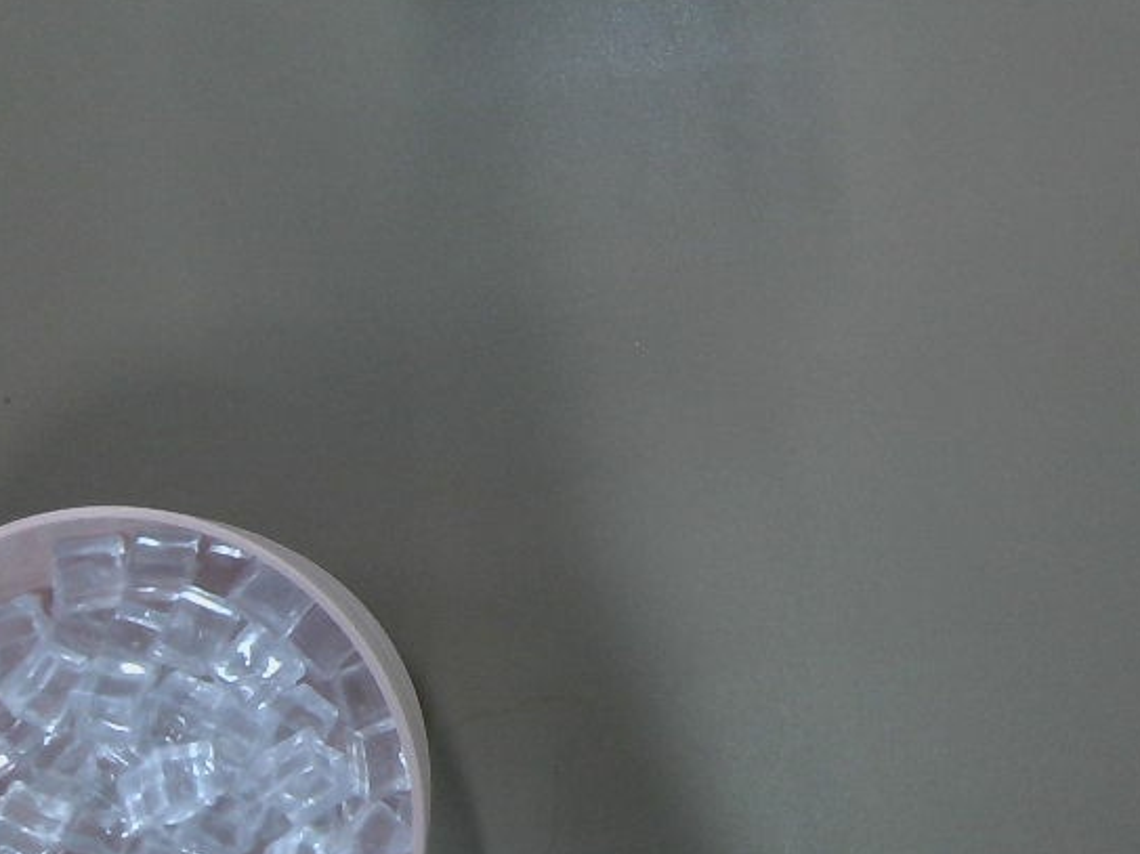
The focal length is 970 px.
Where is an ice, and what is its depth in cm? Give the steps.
Position in the image: (171, 785)
Opposite edges: (160, 747), (176, 821)
Apparent size = sqrt((176 - 160)^2 + (821 - 747)^2) = 76 px
Real size: about 2.7 cm
Distance from the camera = focal length * real size / apparent size = 970 * 2.7 / 76 = 34.5 cm
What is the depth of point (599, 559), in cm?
39.5
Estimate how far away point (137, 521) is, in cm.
31.2
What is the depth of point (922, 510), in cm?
39.0
